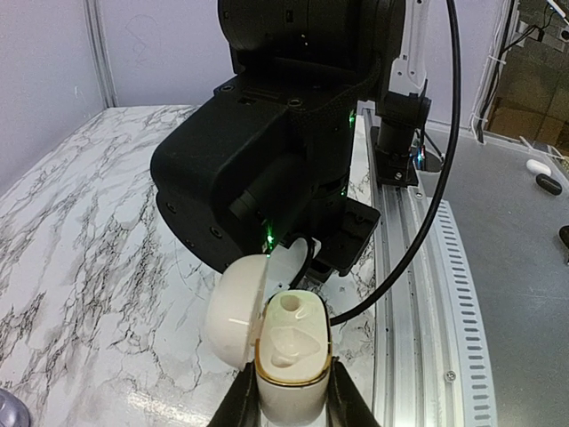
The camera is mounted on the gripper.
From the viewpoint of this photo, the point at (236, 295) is eight centimetres away.
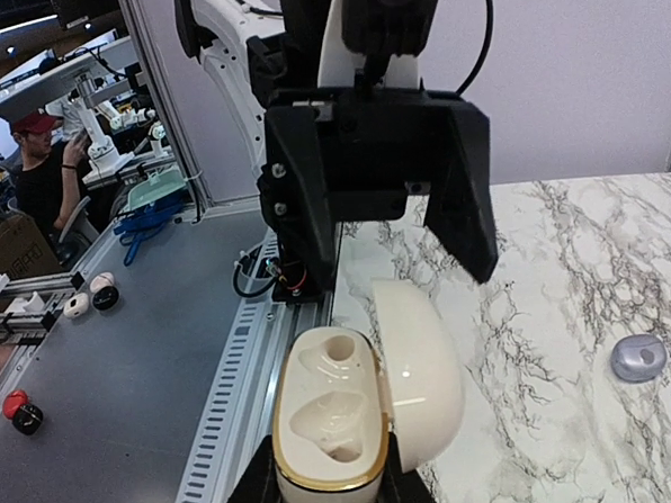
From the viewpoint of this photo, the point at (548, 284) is forty-three centimetres away.
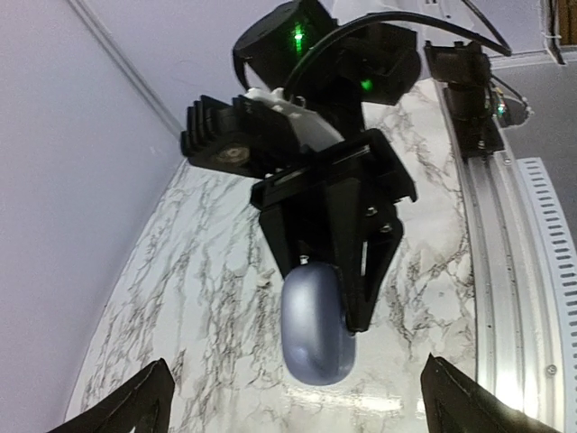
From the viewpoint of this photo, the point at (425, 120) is forty-six centimetres away.
